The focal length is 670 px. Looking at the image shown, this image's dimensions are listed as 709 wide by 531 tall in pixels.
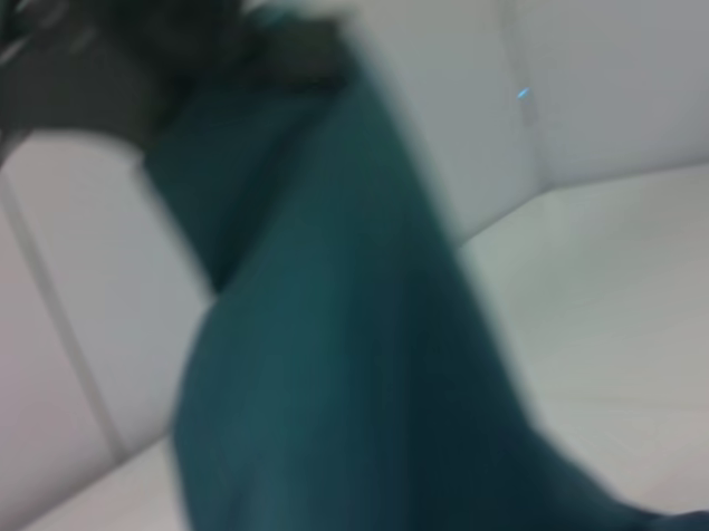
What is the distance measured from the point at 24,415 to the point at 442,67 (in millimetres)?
752

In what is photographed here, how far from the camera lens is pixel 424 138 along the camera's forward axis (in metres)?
1.019

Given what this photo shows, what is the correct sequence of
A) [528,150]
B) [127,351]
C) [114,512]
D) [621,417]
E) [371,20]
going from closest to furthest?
[621,417] → [114,512] → [127,351] → [371,20] → [528,150]

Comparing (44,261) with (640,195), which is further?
(640,195)

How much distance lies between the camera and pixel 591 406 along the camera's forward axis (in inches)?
18.16

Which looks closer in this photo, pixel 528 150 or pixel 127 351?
pixel 127 351

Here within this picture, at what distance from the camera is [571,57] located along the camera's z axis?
1040mm

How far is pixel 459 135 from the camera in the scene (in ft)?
3.517

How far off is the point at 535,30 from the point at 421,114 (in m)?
0.236

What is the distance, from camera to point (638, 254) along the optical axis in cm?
73.2

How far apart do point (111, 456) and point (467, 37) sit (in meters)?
0.809

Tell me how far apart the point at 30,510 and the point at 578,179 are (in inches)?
35.43

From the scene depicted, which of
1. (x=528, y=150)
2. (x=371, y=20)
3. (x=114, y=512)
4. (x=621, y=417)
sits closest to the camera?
(x=621, y=417)

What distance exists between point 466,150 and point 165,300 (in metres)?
0.564

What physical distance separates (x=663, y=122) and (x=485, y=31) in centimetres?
32.0

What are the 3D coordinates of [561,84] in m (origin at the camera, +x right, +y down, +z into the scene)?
(0.324, -0.285, 1.069)

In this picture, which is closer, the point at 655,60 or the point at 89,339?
the point at 89,339

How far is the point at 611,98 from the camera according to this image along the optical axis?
3.347ft

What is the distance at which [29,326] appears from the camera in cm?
63.4

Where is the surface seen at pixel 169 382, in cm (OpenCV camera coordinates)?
(-19.7, 12.4, 72.5)

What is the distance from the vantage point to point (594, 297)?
0.660 metres

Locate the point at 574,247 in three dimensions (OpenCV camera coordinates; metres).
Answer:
(0.278, -0.023, 0.858)

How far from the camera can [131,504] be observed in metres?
0.590
